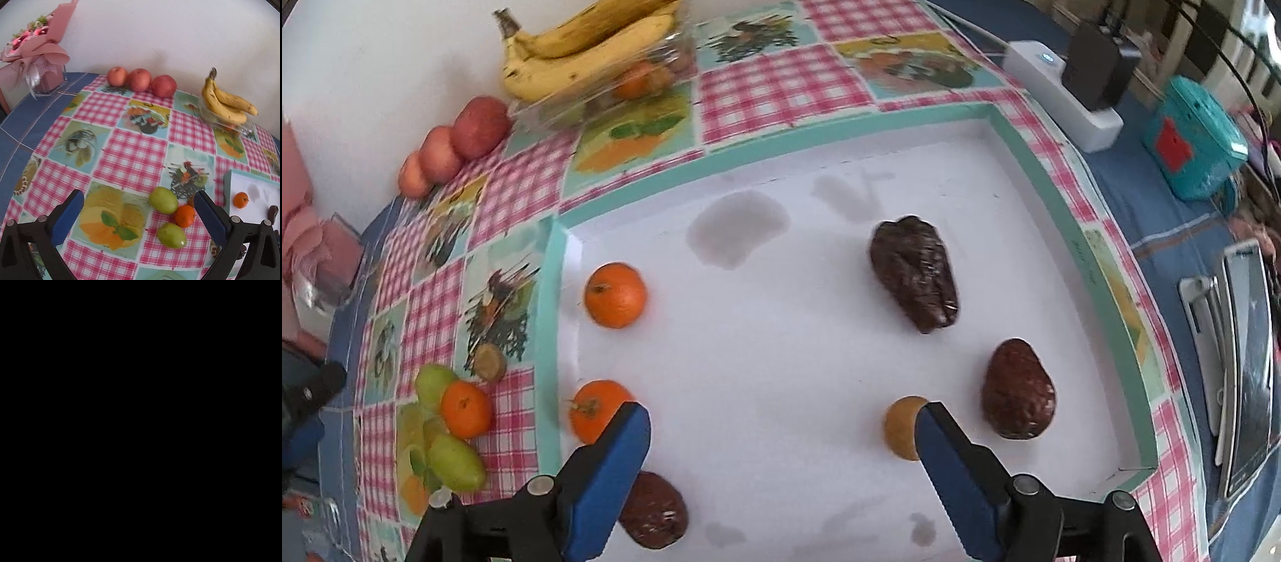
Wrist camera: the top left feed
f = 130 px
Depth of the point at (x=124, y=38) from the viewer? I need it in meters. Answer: 0.356 meters, roughly.
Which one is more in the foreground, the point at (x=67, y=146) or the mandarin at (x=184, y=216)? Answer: The mandarin at (x=184, y=216) sits closer.
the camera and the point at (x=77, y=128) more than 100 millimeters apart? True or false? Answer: true
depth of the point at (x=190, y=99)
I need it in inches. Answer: Somewhere near 16.5 inches.
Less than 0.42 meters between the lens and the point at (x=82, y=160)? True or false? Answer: true
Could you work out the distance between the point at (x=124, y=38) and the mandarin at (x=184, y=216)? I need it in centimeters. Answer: Straight line: 51.9 centimeters.
